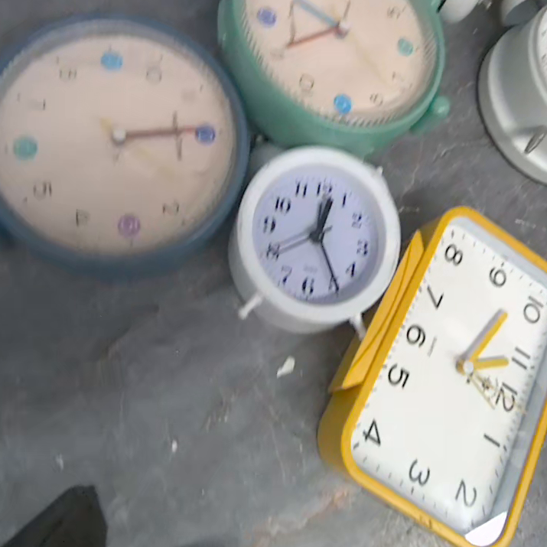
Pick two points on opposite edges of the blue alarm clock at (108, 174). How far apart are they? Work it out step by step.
True size ≈ 12.4 cm
Opposite edges: (107, 15), (110, 277)
Size in pixels = √((110 - 107)² + (277 - 15)²) = 262 px
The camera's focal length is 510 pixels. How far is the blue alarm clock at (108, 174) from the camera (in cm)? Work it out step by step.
Distance from the camera = focal length · true size / size in pixels = 510 · 12.4 / 262 = 24.1 cm
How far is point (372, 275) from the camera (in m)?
0.262
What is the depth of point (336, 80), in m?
0.275
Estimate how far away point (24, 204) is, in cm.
23.2
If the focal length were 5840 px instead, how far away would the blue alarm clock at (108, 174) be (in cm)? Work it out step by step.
Distance from the camera = focal length · true size / size in pixels = 5840 · 12.4 / 262 = 276.4 cm
